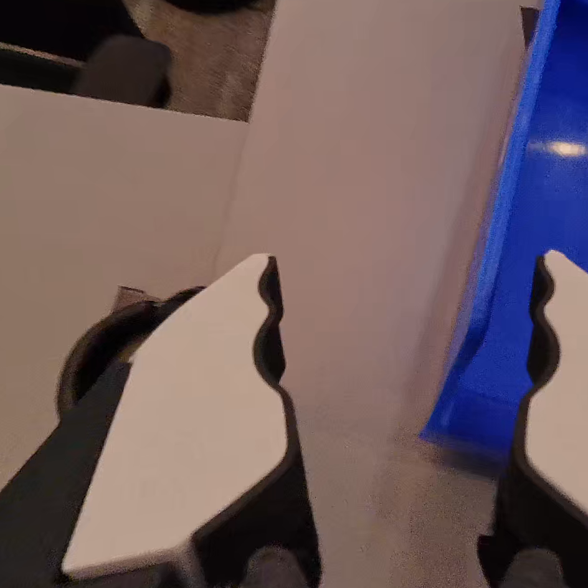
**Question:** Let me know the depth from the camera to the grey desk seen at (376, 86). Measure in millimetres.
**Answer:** 263 millimetres

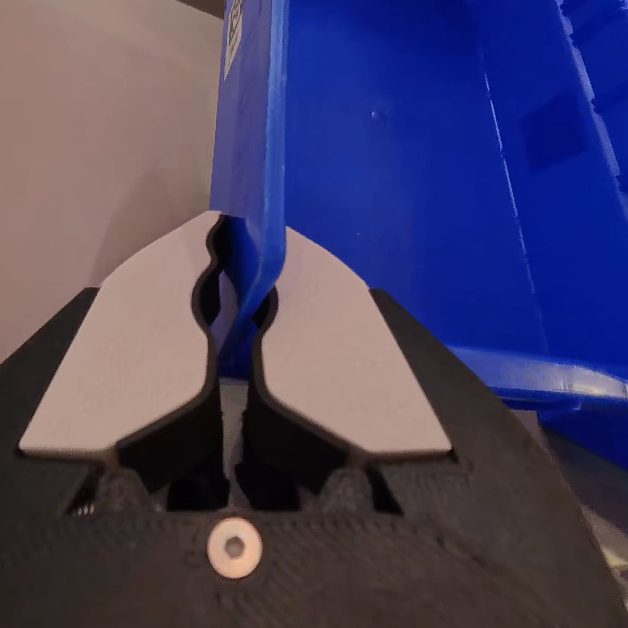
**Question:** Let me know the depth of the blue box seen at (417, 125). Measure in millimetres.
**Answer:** 245 millimetres

